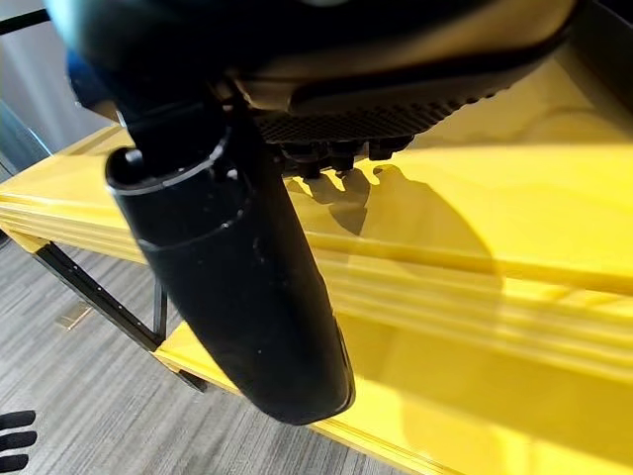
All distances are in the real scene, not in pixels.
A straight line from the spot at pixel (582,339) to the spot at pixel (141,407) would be 99.0 centimeters long.
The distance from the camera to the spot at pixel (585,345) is 11.5 centimeters.
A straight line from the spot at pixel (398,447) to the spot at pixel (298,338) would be 44.3 centimeters long.
